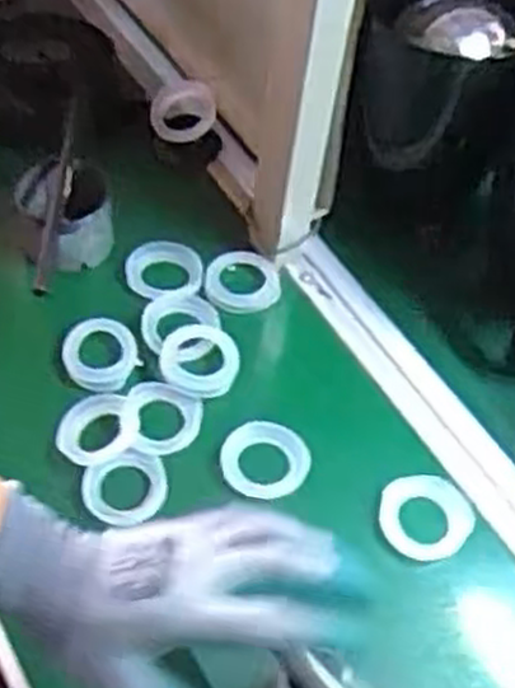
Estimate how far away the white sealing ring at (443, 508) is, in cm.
65.8
